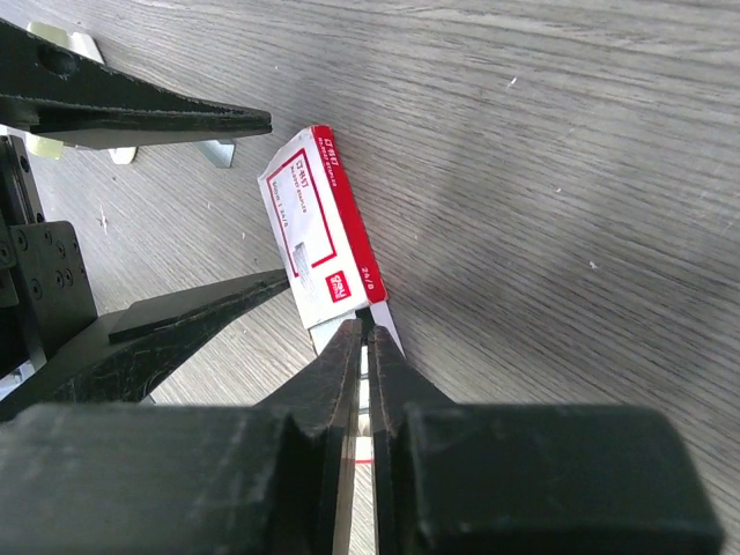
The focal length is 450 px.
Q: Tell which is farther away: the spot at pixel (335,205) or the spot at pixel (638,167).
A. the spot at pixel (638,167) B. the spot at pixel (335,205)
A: B. the spot at pixel (335,205)
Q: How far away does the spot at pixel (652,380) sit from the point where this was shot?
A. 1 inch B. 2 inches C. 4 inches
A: C. 4 inches
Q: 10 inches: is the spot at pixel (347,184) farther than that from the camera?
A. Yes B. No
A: B. No
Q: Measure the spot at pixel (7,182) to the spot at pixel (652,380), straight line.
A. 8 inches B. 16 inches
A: A. 8 inches
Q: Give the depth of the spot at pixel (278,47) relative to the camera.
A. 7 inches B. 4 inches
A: A. 7 inches
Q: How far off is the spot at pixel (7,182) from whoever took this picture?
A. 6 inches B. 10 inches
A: A. 6 inches
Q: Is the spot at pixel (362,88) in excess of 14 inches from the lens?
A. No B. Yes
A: A. No
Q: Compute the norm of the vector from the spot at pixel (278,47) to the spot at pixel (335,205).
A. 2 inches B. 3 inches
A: B. 3 inches
